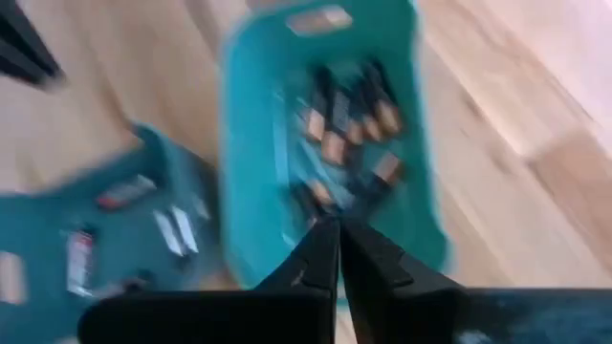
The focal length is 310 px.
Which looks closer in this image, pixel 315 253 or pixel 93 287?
pixel 315 253

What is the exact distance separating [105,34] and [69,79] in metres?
0.052

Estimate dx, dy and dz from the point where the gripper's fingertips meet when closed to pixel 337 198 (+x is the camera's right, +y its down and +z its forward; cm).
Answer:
(0.6, -0.3, 9.5)

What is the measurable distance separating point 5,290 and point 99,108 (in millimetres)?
147

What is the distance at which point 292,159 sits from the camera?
0.702ft

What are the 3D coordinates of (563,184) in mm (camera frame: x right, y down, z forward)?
(144, 6, 176)

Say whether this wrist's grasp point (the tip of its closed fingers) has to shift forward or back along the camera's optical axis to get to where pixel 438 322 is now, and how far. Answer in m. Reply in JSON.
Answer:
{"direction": "back", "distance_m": 0.068}

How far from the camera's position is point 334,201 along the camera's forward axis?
20.4 cm

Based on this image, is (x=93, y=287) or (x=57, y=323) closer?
(x=57, y=323)

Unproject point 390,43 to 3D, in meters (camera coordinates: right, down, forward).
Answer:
(0.046, -0.077, 0.181)

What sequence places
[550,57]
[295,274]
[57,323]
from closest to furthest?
[295,274] < [550,57] < [57,323]

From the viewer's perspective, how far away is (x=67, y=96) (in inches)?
10.76

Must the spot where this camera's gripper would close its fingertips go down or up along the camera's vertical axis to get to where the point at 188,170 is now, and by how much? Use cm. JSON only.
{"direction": "up", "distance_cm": 2.1}

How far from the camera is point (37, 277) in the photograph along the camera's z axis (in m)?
0.218

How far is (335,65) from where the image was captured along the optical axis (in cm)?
20.7

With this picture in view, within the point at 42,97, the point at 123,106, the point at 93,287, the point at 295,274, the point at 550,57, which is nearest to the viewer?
the point at 295,274

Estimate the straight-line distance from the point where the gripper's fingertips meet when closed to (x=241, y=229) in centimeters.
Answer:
6.9

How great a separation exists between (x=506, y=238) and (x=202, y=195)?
0.185 metres

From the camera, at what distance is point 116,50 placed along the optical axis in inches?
10.50

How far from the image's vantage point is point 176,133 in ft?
0.791

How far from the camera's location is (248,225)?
0.543 feet

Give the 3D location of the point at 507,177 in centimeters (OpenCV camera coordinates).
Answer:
(11.7, 0.2, 18.3)

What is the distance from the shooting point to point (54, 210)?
22.8 cm

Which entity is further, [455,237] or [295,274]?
[455,237]

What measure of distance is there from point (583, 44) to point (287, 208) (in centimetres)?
20.5

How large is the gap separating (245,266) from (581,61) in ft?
0.735

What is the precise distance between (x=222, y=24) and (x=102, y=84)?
119 mm
